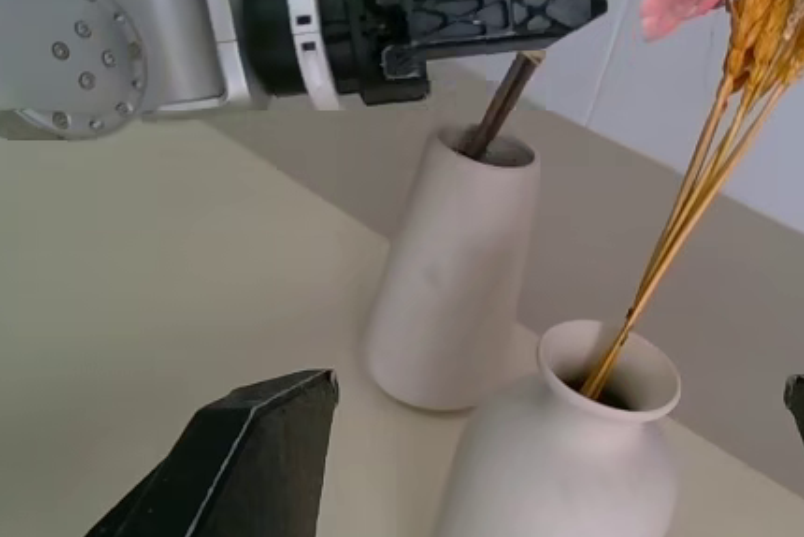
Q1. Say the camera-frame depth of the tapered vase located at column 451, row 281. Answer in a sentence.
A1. In camera coordinates, the tapered vase located at column 451, row 281 has a depth of 359 mm.

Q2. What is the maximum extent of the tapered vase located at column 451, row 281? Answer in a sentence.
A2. In real life, the tapered vase located at column 451, row 281 is about 147 mm long.

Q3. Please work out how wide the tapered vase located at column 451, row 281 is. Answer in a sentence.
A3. To grasp the tapered vase located at column 451, row 281, the gripper must open about 69 mm.

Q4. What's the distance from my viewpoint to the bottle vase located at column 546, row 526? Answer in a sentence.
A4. The bottle vase located at column 546, row 526 is at a depth of 233 mm.

